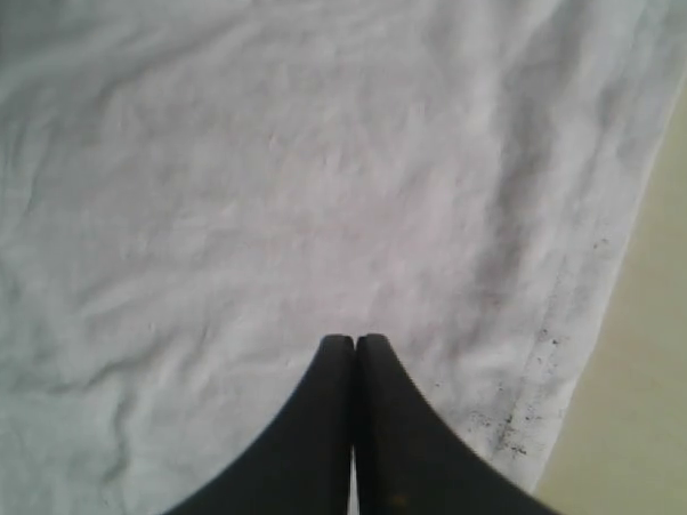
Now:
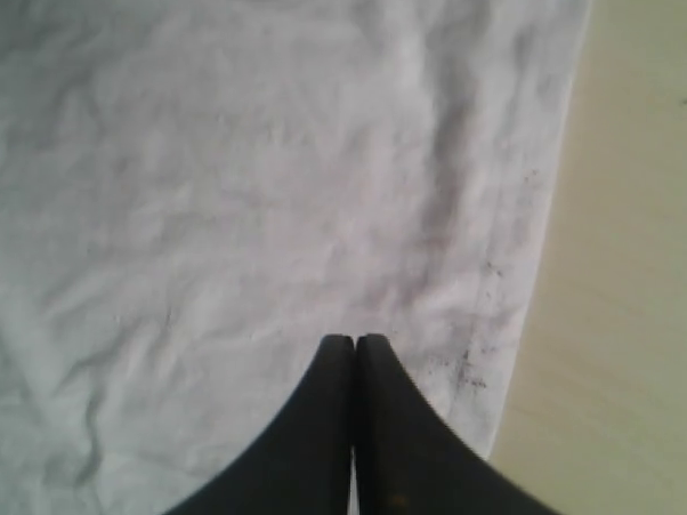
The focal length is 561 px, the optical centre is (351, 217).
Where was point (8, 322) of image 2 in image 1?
[42, 320]
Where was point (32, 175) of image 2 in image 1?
[72, 173]
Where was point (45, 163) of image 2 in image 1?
[85, 163]
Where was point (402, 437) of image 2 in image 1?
on the gripper
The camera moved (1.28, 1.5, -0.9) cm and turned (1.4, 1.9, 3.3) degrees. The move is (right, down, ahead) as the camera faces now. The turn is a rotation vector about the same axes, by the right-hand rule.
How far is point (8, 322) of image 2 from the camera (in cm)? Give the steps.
Same point in image 1: (42, 320)
Lens distortion: small
With the camera's turn undone = (42, 320) rotated by (-1.4, -1.9, -3.3) degrees = (23, 355)
Disparity in y = 355 - 322 = 33 px
Pixels from centre = 355 - 217 = 138 px
Depth = (focal length * move down - pixels from centre * move ahead) / disparity = (561 * 1.5 - 138 * (-0.9)) / 33 = (841.5 - (-124.2)) / 33 = 965.7 / 33 = 29.3 cm
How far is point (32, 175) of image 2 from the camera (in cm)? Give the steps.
Same point in image 1: (72, 173)
Lens distortion: small
With the camera's turn undone = (72, 173) rotated by (-1.4, -1.9, -3.3) degrees = (47, 203)
Disparity in y = 203 - 175 = 28 px
Pixels from centre = 203 - 217 = -14 px
Depth = (focal length * move down - pixels from centre * move ahead) / disparity = (561 * 1.5 - (-14) * (-0.9)) / 28 = (841.5 - 12.6) / 28 = 828.9 / 28 = 29.6 cm
